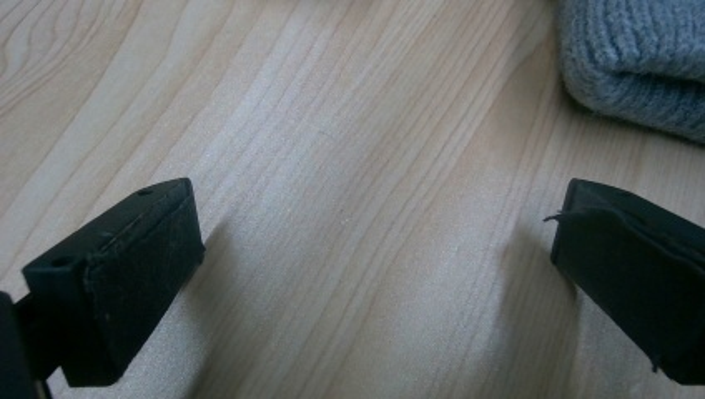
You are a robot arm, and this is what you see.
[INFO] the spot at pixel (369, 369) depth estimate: 8.6 cm
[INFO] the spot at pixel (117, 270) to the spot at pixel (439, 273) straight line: 7.2 cm
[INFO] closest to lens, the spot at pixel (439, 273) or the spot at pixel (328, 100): the spot at pixel (439, 273)
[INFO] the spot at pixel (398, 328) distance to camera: 9.0 cm
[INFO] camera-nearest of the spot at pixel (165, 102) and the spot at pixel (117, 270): the spot at pixel (117, 270)
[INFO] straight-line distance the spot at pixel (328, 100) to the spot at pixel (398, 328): 7.1 cm
